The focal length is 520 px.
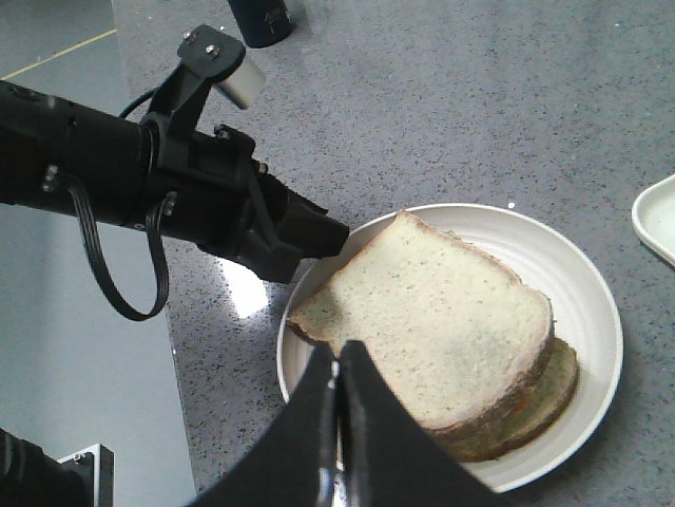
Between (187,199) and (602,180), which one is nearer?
(187,199)

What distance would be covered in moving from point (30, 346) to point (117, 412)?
1.622ft

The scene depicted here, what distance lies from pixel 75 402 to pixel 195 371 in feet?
4.358

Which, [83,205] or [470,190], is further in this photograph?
[470,190]

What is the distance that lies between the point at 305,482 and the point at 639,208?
35.1cm

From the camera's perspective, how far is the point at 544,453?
25.5cm

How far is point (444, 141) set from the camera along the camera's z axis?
46.8 centimetres

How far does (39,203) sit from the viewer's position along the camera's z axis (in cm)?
25.4

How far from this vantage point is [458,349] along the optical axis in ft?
0.877

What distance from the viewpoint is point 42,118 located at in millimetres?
240

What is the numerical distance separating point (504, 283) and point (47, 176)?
0.767 feet

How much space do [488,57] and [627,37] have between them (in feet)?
0.415

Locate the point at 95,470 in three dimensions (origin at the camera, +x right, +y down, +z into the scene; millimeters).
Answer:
(-205, 197, 450)

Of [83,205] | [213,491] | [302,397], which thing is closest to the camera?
[213,491]

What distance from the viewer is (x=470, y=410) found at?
245 mm

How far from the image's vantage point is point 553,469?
0.266 metres

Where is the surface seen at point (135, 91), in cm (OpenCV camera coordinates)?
(-27.0, -20.4, 71.2)

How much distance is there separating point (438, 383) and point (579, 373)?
0.283 feet

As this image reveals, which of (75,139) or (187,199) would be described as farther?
(187,199)

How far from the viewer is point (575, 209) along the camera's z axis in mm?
376

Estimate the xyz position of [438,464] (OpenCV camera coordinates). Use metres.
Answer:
(0.014, 0.029, 0.068)

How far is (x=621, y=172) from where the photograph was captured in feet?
1.269

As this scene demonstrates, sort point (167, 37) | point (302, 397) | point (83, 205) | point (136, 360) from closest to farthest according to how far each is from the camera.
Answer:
point (302, 397), point (83, 205), point (167, 37), point (136, 360)
